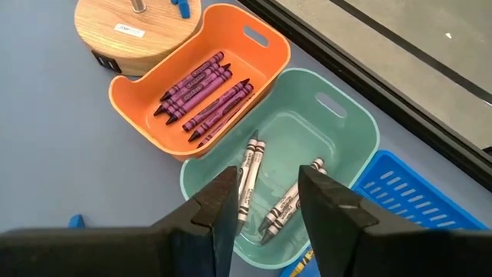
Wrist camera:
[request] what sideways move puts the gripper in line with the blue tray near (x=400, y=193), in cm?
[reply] The horizontal offset in the image from the tool tip to the blue tray near (x=400, y=193) is 12.3 cm to the right.
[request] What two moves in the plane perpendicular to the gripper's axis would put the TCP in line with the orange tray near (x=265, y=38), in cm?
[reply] Aligning the claw with the orange tray near (x=265, y=38) in the gripper's own frame takes 1.0 cm to the right and 6.0 cm up.
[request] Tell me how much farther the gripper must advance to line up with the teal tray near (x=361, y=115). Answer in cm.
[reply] The forward distance from the fingertips along the approach axis to the teal tray near (x=361, y=115) is 11.4 cm.
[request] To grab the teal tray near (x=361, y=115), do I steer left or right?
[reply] To grasp the teal tray near (x=361, y=115), the jaws have to slide right.
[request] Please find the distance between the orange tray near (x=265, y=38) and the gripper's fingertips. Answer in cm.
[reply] The orange tray near (x=265, y=38) lies roughly 18.7 cm from the fingertips.
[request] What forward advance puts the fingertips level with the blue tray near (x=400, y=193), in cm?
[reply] The axial distance from the jaws to the blue tray near (x=400, y=193) is 8.8 cm.
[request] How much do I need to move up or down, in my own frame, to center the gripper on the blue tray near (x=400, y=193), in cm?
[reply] On the wrist cam picture, the blue tray near (x=400, y=193) is away from where the fingers aim, vertically, by 6.5 cm down.
